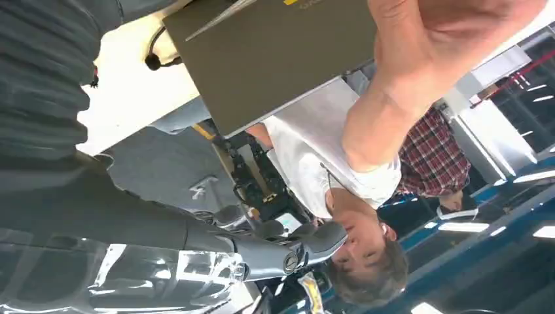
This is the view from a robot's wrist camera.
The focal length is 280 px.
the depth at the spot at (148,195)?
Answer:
122.4 in or so.
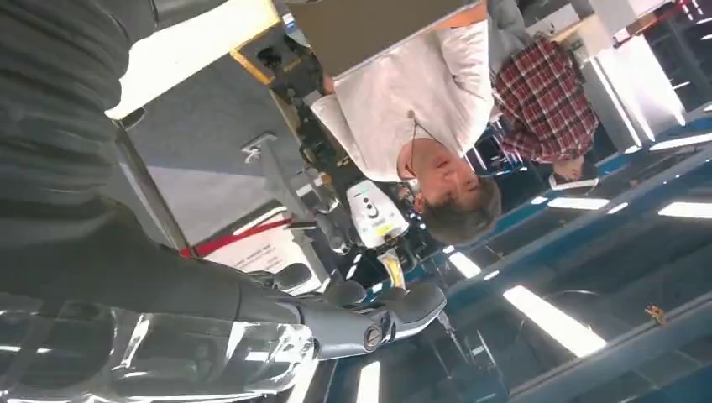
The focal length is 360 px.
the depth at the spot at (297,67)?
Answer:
98.2 in or so.
